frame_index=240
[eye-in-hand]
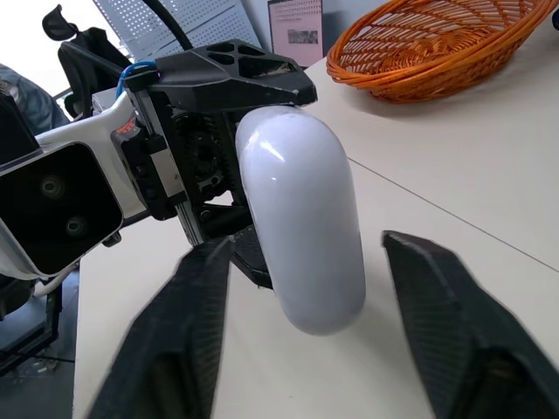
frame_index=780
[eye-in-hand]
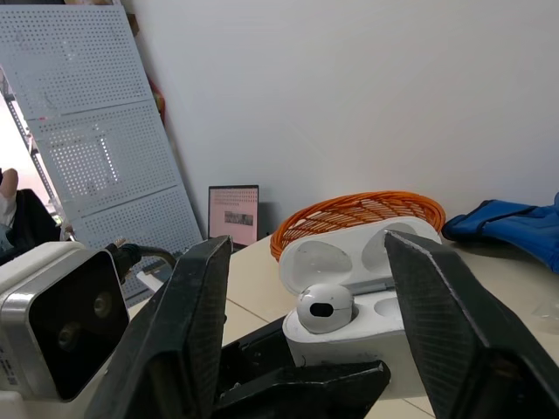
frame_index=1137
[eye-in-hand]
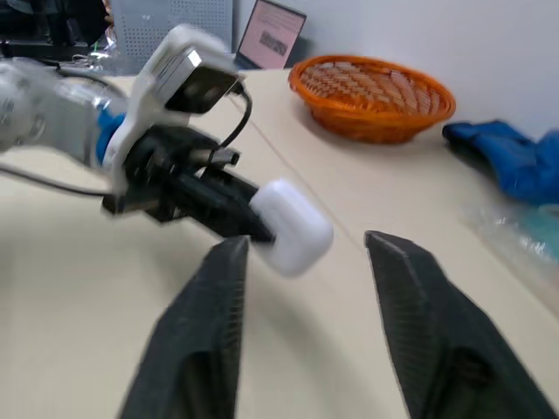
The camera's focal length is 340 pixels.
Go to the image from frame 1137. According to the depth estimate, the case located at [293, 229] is 206mm from the camera.
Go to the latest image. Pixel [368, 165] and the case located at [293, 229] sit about 345mm from each other.
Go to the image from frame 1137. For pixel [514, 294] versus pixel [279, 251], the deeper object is pixel [514, 294].
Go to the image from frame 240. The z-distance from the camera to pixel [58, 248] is 138mm.
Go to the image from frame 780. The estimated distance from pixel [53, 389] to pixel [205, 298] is 68mm.
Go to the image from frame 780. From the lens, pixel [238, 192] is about 1104mm away.
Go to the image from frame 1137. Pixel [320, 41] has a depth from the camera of 980mm.
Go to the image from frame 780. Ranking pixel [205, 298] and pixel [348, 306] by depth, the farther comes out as pixel [348, 306].
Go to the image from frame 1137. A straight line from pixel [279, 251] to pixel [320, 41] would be 932mm long.
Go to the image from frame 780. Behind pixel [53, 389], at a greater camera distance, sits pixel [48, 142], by 1153mm.
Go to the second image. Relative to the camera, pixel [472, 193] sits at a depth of 594mm.
